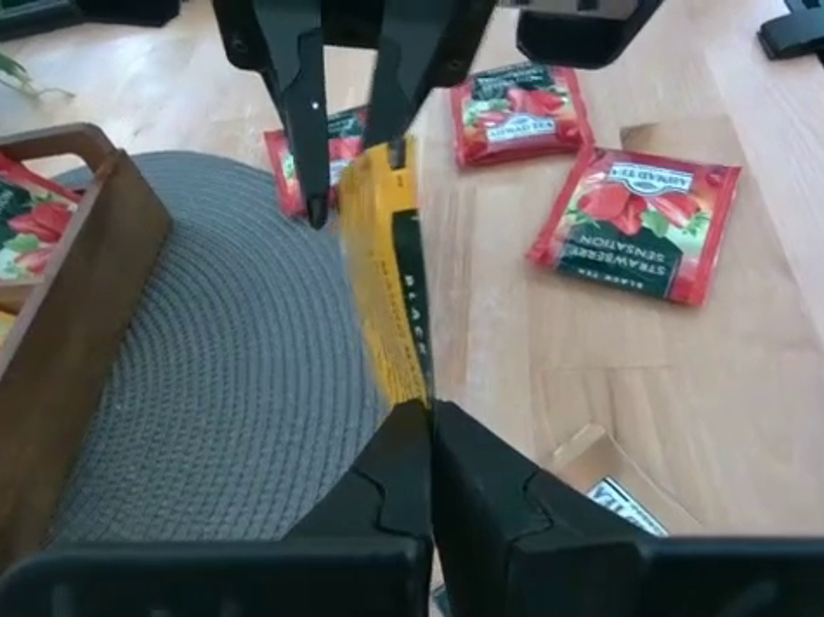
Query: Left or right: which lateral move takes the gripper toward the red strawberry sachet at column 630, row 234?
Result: Right
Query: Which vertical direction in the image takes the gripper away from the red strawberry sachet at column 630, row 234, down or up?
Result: Down
